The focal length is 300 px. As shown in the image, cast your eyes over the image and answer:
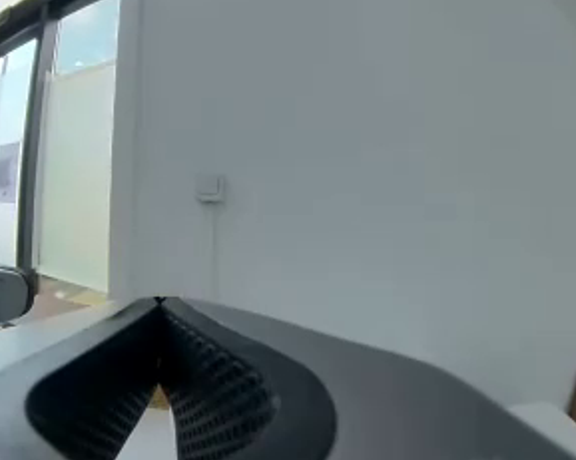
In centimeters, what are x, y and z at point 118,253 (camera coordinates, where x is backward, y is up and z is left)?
(-92.0, -10.3, 55.4)

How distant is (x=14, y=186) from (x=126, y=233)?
1.337 metres

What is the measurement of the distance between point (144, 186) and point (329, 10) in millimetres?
809

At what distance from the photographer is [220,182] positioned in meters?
0.861

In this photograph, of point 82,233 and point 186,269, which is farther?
point 82,233

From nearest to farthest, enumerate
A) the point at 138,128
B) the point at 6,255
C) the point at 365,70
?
the point at 365,70 < the point at 138,128 < the point at 6,255

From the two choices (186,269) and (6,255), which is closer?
(186,269)

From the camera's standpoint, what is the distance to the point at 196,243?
2.940ft

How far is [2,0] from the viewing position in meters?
1.392

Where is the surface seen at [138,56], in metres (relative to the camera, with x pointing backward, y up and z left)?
(-0.867, 0.622, 0.503)

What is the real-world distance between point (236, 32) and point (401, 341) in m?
1.004

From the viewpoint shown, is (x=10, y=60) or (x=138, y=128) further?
(x=10, y=60)

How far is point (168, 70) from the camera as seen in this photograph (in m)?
0.864

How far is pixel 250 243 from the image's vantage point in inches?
34.49

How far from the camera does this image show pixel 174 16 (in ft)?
2.761

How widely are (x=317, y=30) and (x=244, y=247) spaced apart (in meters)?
0.668

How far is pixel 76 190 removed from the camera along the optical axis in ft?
4.416

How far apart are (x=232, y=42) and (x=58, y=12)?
1611 mm

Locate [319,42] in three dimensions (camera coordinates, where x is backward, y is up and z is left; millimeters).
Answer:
(-799, 523, -125)

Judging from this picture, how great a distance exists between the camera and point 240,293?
2.925 ft

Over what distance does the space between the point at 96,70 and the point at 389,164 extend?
1.527m

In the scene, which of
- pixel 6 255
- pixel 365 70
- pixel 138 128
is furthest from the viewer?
pixel 6 255

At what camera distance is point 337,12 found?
78.1cm
